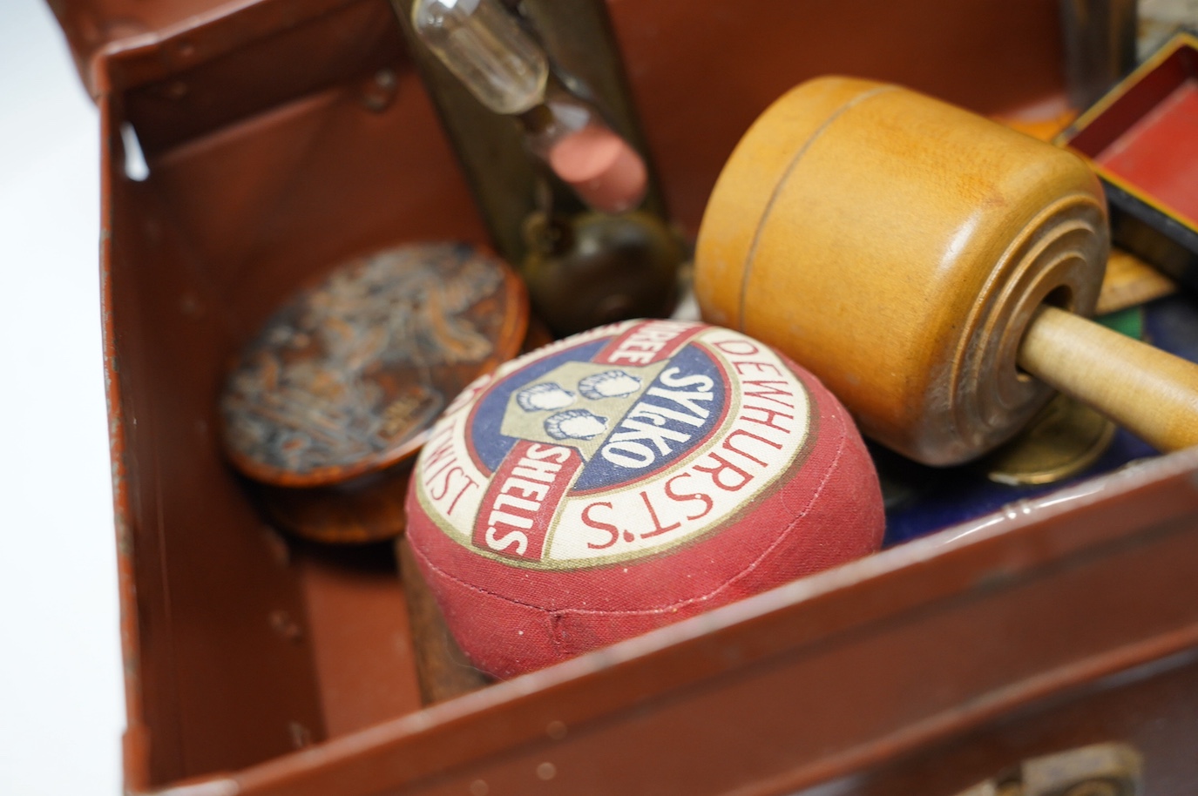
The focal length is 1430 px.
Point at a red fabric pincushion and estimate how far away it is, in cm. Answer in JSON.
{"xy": [630, 489], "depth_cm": 23.3}
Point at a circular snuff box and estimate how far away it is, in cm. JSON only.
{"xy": [364, 382], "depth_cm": 31.3}
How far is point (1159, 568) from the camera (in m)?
0.213
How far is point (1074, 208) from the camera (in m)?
0.256
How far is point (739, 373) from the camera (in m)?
0.249
